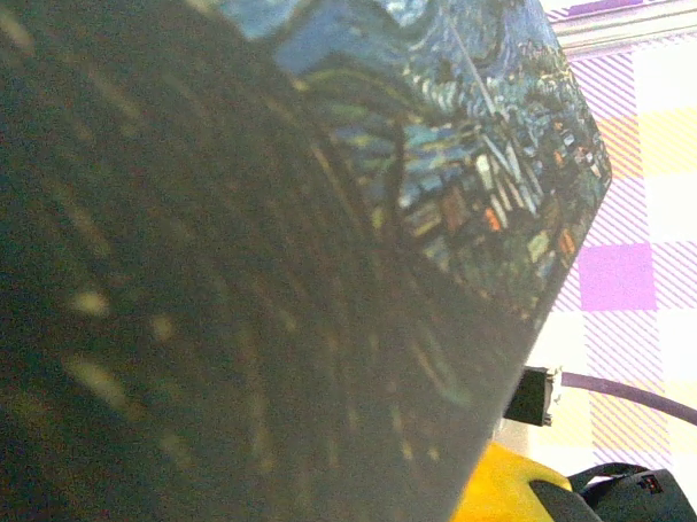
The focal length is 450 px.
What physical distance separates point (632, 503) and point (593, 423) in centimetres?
42.1

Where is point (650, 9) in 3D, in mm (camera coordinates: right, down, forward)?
(391, -326, 586)

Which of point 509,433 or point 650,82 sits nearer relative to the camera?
point 509,433

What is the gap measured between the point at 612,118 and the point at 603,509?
0.561m

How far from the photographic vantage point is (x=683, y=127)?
1.941 ft

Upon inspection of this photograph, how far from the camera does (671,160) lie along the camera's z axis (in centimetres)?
59.2

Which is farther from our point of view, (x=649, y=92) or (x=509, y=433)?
(x=649, y=92)

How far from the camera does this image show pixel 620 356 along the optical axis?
1.917ft

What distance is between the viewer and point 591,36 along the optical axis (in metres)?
0.612

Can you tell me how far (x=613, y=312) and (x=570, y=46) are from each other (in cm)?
36.9

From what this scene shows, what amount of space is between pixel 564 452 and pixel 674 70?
52.8 cm

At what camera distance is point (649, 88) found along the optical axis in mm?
607

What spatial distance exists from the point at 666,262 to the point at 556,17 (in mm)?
356

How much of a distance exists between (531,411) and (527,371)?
0.055ft

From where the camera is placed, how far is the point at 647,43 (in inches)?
23.97

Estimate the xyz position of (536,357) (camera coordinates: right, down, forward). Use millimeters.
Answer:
(256, 131, 614)

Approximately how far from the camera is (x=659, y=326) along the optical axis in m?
0.575

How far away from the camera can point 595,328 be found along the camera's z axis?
596mm

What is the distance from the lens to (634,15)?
592 millimetres

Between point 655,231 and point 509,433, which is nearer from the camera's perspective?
point 509,433

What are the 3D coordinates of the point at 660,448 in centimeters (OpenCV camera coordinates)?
(38.9, 23.3, 55.9)
